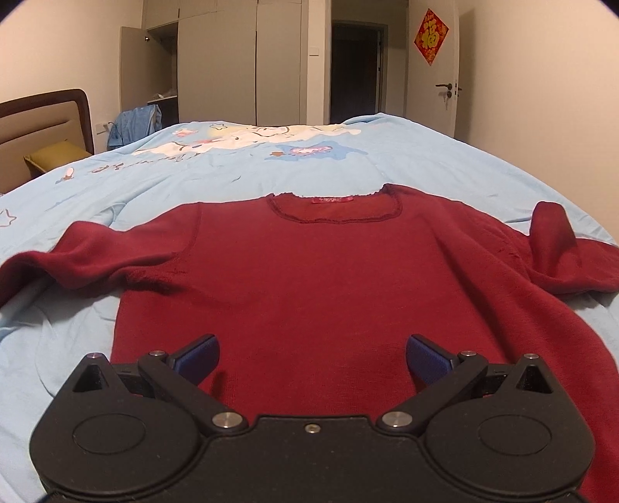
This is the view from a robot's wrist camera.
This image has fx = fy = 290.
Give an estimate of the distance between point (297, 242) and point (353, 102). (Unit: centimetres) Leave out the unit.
426.5
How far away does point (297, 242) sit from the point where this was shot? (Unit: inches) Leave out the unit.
11.6
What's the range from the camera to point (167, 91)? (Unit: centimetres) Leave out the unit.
256.6
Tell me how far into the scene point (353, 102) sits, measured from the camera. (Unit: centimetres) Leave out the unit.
378.4
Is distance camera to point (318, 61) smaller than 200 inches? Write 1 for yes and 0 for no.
1
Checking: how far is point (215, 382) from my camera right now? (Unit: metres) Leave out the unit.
0.151
